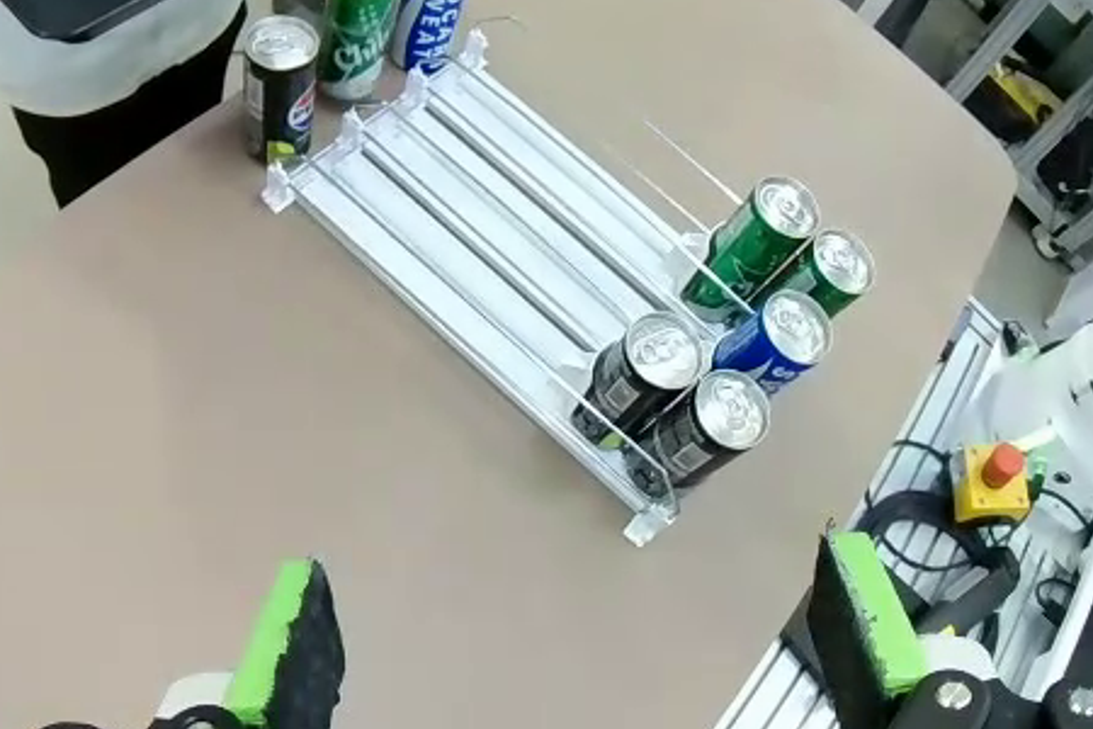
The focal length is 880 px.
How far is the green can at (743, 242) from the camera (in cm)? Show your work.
True size: about 5.2 cm
Edge pixels: (722, 223), (776, 272)
Apparent size = sqrt((776 - 722)^2 + (272 - 223)^2) = 73 px
Distance = focal length * true size / apparent size = 880 * 5.2 / 73 = 62.7 cm
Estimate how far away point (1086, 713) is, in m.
0.087
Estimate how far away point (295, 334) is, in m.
0.605
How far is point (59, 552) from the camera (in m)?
0.498
